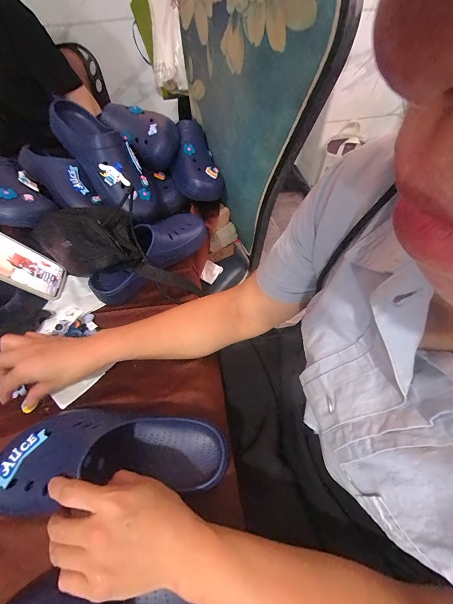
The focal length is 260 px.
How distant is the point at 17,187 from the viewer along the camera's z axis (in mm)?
466

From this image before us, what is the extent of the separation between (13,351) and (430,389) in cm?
45.4

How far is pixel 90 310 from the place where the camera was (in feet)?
1.58

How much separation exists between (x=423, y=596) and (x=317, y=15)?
64.6 centimetres

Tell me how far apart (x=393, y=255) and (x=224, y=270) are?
580 millimetres

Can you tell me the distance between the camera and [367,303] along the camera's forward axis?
0.714 feet

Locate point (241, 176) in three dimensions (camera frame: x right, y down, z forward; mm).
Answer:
(34, -287, 593)

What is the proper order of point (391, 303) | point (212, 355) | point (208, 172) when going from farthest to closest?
point (208, 172)
point (212, 355)
point (391, 303)

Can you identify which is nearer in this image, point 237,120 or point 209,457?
point 209,457

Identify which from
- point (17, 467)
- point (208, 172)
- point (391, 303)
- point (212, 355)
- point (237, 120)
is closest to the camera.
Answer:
point (391, 303)

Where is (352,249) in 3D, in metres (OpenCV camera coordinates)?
(0.102, -0.042, 0.210)

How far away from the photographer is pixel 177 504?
0.25 meters

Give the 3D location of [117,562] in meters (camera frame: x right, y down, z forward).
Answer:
(-0.091, 0.219, 0.218)

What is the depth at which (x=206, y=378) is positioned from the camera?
0.41m

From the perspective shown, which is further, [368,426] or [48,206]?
[48,206]

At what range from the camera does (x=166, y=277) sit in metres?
0.48

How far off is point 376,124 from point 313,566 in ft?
6.37

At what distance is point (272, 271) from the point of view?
0.34m

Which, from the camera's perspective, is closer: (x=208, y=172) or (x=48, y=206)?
(x=48, y=206)

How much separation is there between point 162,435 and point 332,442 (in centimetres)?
21.5

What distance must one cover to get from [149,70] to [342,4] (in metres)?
1.37

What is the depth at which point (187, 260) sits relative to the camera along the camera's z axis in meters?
0.56

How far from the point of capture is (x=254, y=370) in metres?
0.47
